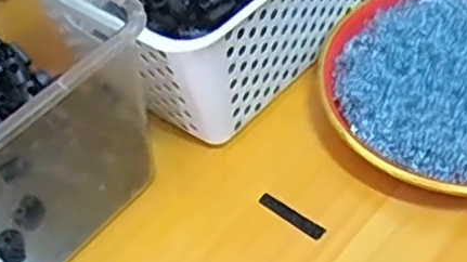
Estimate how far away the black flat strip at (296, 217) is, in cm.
46.3
